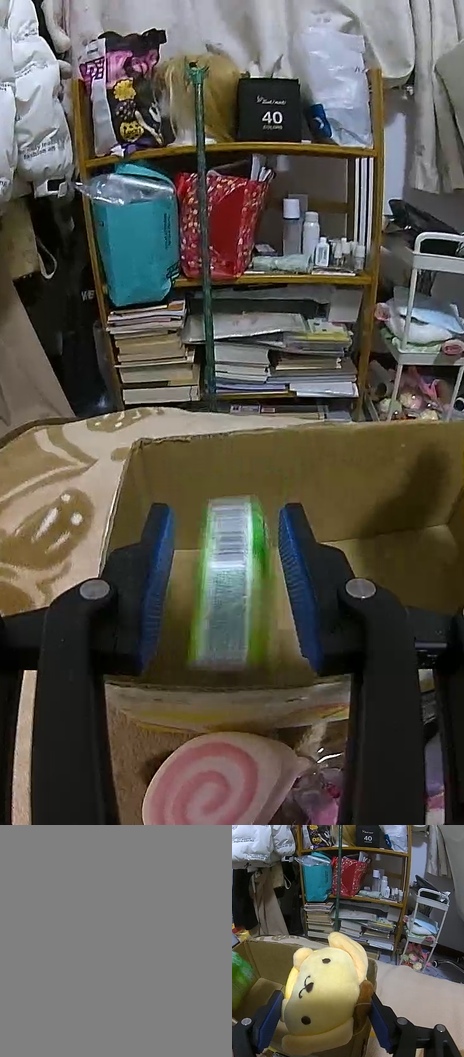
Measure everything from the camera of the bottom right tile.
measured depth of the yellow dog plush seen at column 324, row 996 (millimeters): 89
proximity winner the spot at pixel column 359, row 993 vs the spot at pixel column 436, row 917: spot at pixel column 359, row 993
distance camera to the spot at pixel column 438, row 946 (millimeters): 1158
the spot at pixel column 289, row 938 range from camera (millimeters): 461
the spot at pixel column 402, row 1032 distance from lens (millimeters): 62
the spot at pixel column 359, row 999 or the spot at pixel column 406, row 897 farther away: spot at pixel column 406, row 897
